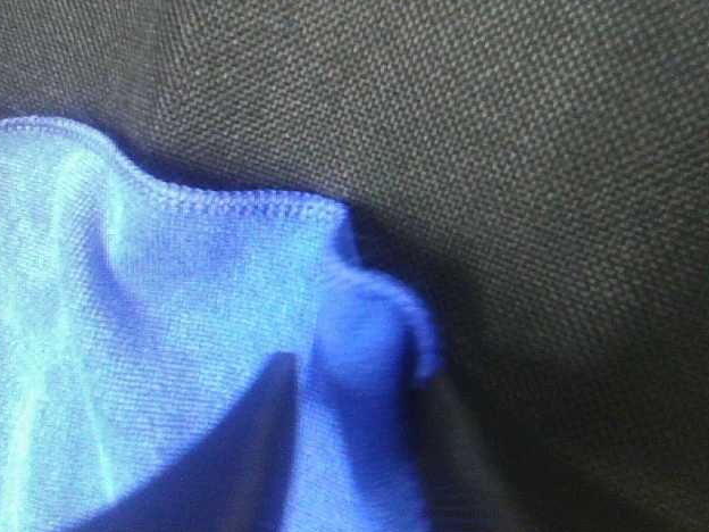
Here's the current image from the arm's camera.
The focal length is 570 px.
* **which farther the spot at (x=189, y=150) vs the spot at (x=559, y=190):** The spot at (x=189, y=150).
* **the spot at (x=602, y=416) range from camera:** 102 mm.
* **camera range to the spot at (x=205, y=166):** 123 mm.
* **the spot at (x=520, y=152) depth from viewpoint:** 101 mm.
